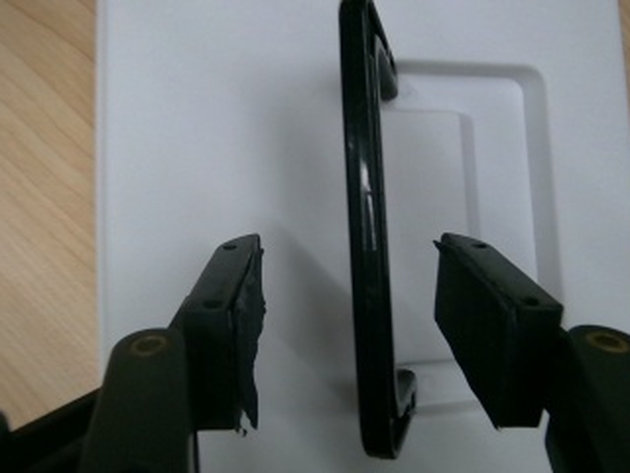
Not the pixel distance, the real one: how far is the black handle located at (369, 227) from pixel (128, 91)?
8.7 centimetres
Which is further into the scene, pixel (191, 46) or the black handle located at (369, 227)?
Pixel (191, 46)
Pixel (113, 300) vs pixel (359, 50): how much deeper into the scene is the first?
3.3 centimetres
